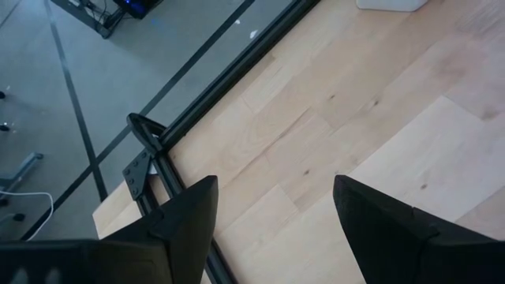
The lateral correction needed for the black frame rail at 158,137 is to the left.
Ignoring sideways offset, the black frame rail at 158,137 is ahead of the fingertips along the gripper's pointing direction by 11 in.
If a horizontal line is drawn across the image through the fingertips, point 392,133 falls above it.
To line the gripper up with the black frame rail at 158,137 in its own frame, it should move 6 in to the left and 3 in down.
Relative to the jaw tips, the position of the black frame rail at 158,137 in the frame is higher.
